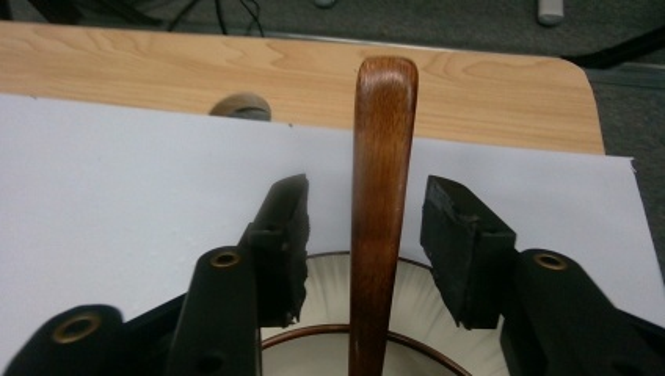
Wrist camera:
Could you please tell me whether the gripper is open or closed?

The gripper is open, with a gap between its two fingers.

Am I right that the wooden spoon handle at [380, 195] is closer to the camera than the spot at pixel [148, 285], or not? Answer yes or no.

Yes

If I'm looking through this camera, how far away is the spot at pixel [232, 218]? No need to be exact.

~20 centimeters

Estimate how far the spot at pixel [148, 285] lies from the spot at pixel [121, 19] in the physical scene. No need to be exact.

~146 centimeters

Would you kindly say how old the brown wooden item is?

I'm sorry, but its age can't be told from this photo.

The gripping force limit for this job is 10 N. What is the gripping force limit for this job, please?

10 N

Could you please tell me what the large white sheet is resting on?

The white sheet is resting on a light wooden table.

